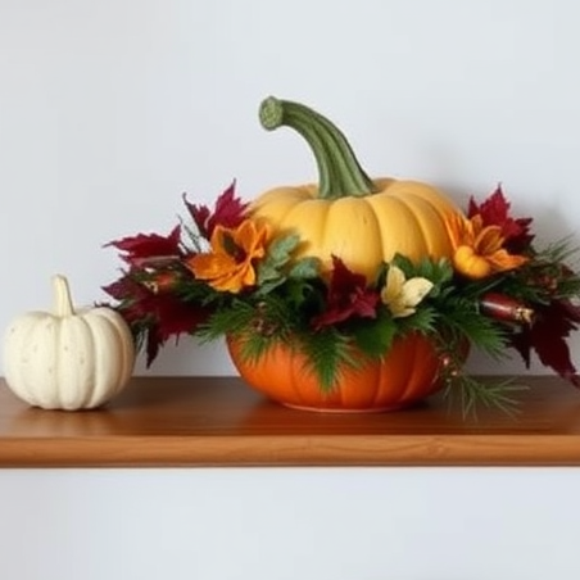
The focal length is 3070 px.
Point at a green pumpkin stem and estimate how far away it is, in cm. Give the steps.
Location: (321, 148)
Edges: (271, 95), (362, 193)
Apparent span = sqrt((362 - 271)^2 + (193 - 95)^2) = 134 px
Physical span: about 10.1 cm
Depth = focal length * physical span / apparent span = 3070 * 10.1 / 134 = 231.4 cm
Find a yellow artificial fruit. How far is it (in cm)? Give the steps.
Location: (353, 204)
Edges: (262, 126), (448, 257)
Apparent span = sqrt((448 - 262)^2 + (257 - 126)^2) = 228 px
Physical span: about 17.1 cm
Depth = focal length * physical span / apparent span = 3070 * 17.1 / 228 = 230.3 cm
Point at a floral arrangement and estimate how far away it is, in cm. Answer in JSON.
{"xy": [358, 286], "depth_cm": 224.2}
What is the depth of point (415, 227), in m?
2.287
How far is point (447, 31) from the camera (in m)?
2.423
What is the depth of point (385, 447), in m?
2.245
